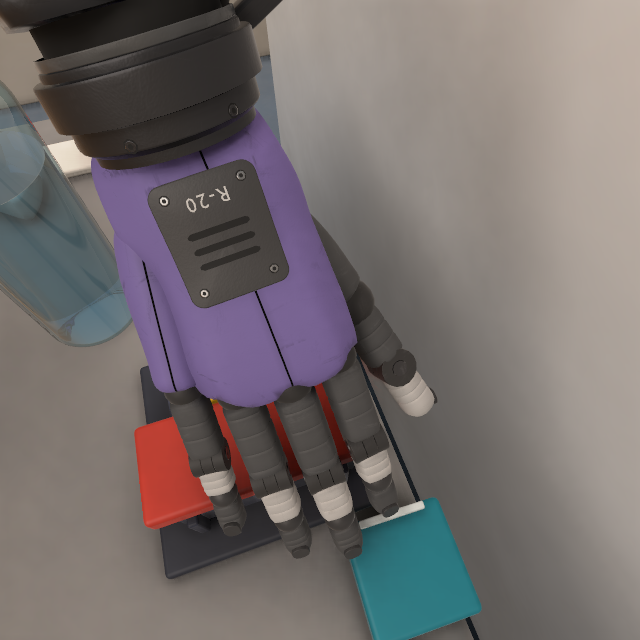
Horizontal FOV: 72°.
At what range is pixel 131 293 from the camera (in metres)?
0.151

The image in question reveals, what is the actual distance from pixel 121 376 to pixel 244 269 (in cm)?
19.9

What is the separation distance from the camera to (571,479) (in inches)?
14.94

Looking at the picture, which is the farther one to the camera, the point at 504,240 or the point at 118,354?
the point at 504,240

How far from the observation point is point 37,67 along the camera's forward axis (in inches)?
4.64

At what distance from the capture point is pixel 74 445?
0.275m

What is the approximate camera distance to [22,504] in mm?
257

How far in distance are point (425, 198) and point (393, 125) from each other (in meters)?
0.103

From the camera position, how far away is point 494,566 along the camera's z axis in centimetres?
61.3

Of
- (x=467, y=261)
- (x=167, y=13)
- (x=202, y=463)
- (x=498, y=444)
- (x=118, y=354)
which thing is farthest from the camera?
(x=498, y=444)

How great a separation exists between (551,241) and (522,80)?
11.3 centimetres

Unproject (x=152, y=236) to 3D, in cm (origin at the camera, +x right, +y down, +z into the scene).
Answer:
(-5.3, -2.6, 13.8)

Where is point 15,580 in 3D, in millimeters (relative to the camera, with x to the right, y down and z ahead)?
(-165, 141, 237)

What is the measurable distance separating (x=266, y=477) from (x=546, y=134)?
0.283 meters

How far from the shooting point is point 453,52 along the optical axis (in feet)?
1.206

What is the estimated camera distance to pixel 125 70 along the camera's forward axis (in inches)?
4.14

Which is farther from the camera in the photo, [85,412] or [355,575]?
[85,412]

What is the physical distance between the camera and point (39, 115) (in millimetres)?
1673

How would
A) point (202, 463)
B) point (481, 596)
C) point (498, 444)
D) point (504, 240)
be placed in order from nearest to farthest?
point (202, 463) → point (504, 240) → point (498, 444) → point (481, 596)

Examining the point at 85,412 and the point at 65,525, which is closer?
the point at 65,525

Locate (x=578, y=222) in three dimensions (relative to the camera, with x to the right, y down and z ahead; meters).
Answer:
(0.171, -0.065, 0.290)

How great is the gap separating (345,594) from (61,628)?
0.483 ft

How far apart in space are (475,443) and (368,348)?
17.17 inches
